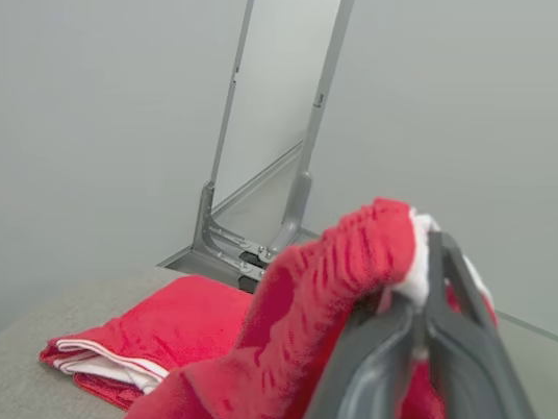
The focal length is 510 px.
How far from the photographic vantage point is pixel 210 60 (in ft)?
3.485

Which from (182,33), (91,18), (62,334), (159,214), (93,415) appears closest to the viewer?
(93,415)

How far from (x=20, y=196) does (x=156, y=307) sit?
0.369 meters

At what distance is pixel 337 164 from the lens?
1059mm

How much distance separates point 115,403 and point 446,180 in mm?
715

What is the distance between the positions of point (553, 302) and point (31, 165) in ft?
3.122

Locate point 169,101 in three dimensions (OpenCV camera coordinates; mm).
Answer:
(-190, -195, 1012)

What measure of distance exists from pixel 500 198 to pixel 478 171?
7.1 centimetres

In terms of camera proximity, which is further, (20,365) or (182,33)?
(182,33)

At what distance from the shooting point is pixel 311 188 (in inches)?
42.29

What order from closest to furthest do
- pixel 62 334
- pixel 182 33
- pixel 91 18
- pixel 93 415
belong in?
pixel 93 415, pixel 62 334, pixel 91 18, pixel 182 33

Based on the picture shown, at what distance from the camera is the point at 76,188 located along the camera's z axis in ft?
3.028

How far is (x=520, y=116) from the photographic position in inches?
34.99

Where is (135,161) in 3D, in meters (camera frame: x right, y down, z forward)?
(-0.245, -0.087, 1.015)

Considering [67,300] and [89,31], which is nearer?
[67,300]

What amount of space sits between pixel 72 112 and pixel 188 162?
32.6cm

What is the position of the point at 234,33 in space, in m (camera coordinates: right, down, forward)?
(-0.084, -0.352, 1.087)

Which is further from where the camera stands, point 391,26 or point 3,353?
point 391,26

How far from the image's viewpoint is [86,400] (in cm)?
49.7

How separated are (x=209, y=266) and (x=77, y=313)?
27.81 inches

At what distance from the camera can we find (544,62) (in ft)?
2.742

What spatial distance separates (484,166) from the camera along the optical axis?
0.946m

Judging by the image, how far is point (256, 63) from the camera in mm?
1202
